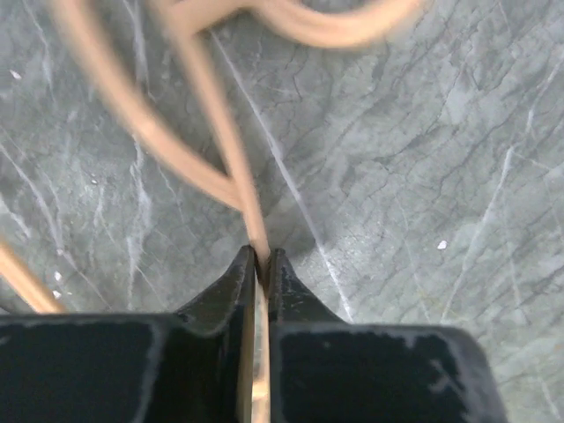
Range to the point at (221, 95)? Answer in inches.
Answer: 5.0 in
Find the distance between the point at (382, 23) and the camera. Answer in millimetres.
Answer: 116 mm
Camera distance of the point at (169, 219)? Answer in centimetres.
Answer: 14.7 cm
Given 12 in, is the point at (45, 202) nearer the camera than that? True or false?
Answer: true
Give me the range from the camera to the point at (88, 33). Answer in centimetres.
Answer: 11.8 cm
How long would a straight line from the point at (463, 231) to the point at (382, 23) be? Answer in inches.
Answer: 3.5 in
